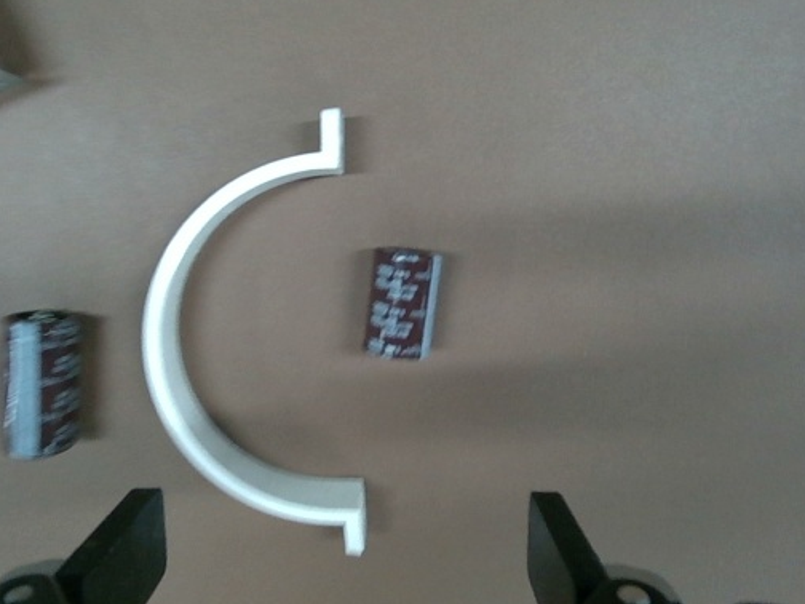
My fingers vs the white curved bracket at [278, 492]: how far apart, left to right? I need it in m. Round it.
0.04m left
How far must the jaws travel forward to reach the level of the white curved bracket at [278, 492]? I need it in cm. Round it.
approximately 12cm
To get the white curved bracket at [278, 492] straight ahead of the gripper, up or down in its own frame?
down
